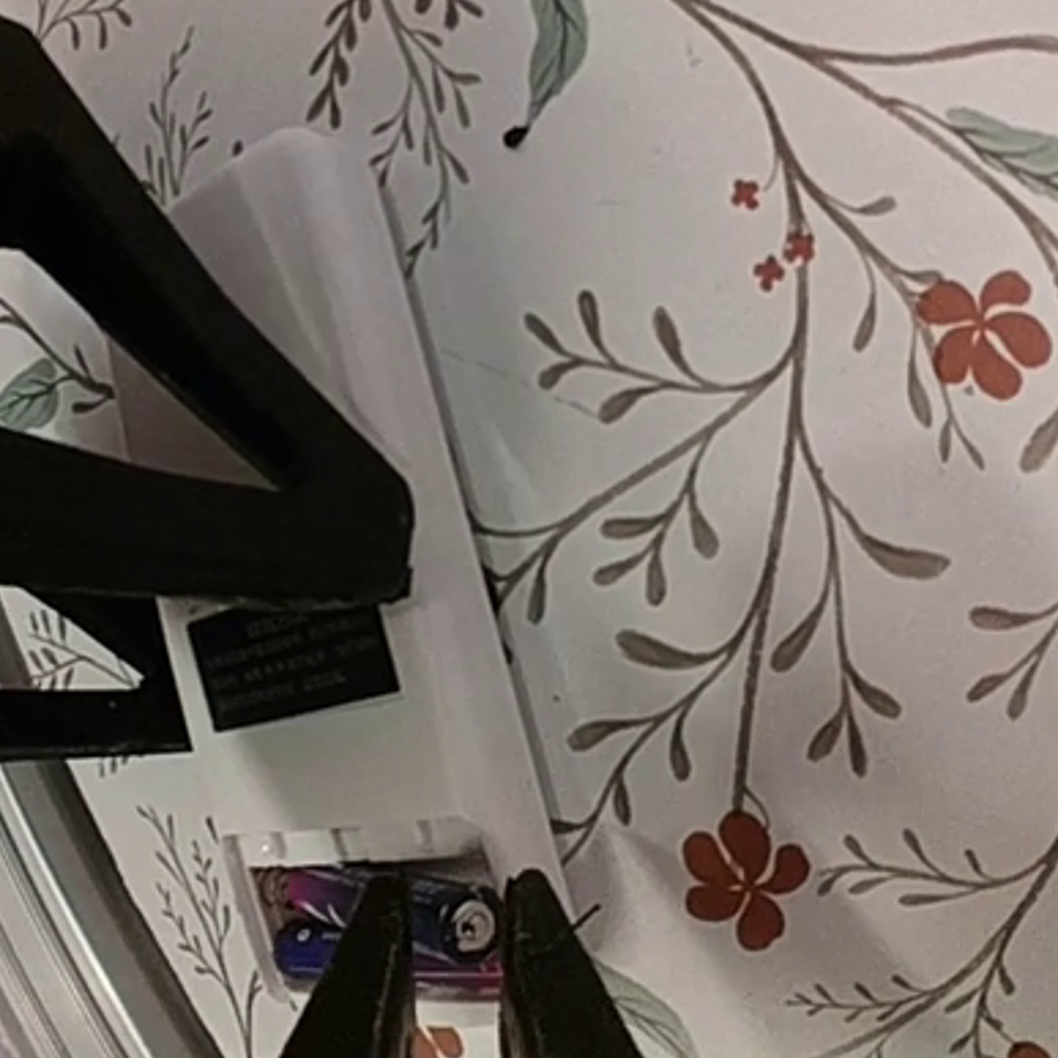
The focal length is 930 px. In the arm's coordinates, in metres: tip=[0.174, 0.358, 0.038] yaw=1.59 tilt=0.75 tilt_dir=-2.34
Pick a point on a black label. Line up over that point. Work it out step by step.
Black label: pixel (269, 665)
Going straight down, the gripper lands at: (576, 822)
Error right in the image ≈ -0.039 m
Error up in the image ≈ 0.022 m
Image right, in the arm's axes = (cos(yaw), sin(yaw)) = (cos(1.59), sin(1.59)) = (-0.019, 1.000)
Image up, in the arm's axes = (-sin(yaw), cos(yaw)) = (-1.000, -0.019)
Move = error right × image right + error up × image up = -0.039 × (-0.019, 1.000) + 0.022 × (-1.000, -0.019) = (-0.021, -0.039) m
New position = tip + move = (0.174, 0.358) + (-0.021, -0.039) = (0.153, 0.319) m
Length of the move = √((-0.021)² + (-0.039)²) = 0.044 m
Lined up before moving (within 0.02 m)? 0.044 ≥ 0.02, so no
